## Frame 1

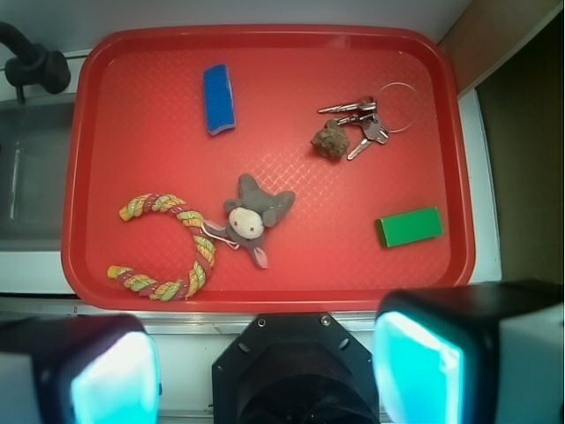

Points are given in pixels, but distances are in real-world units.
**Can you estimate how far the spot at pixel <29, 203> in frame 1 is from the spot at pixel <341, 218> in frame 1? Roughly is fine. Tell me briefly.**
Roughly 348 mm in a straight line.

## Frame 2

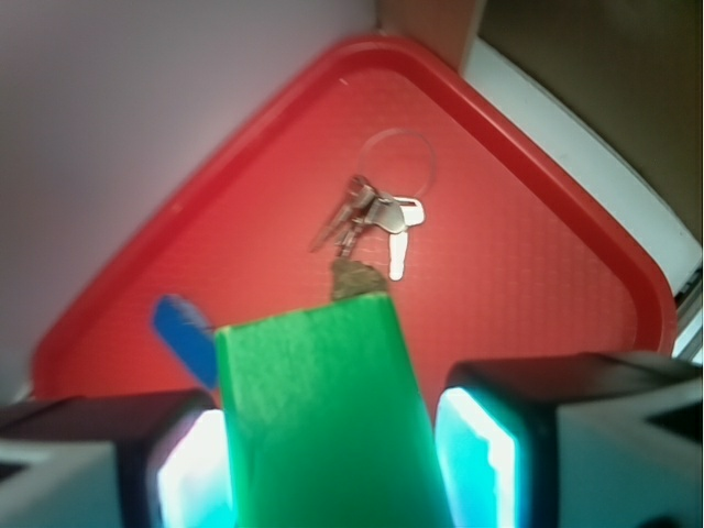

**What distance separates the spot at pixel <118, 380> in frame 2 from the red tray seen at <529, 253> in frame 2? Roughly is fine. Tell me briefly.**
Approximately 332 mm.

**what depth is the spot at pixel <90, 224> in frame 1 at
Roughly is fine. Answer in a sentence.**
It's 301 mm away.

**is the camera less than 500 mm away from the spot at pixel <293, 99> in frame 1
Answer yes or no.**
Yes.

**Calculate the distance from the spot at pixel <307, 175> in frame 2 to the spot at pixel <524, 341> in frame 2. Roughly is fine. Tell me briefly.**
Best guess: 193 mm.

